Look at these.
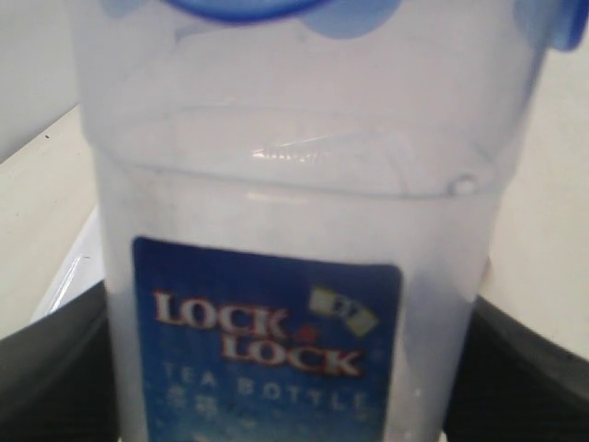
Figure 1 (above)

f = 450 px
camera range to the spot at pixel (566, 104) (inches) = 14.9
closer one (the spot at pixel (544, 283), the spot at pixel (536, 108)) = spot at pixel (544, 283)
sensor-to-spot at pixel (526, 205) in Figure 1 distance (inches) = 11.2
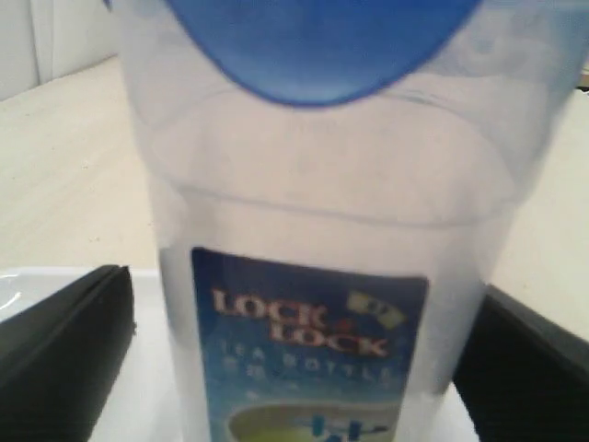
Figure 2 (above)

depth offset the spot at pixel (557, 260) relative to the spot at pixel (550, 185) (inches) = -3.6
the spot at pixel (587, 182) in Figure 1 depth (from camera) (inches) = 11.5
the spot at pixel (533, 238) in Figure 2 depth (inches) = 11.9
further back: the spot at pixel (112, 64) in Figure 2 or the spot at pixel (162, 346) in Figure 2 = spot at pixel (112, 64) in Figure 2
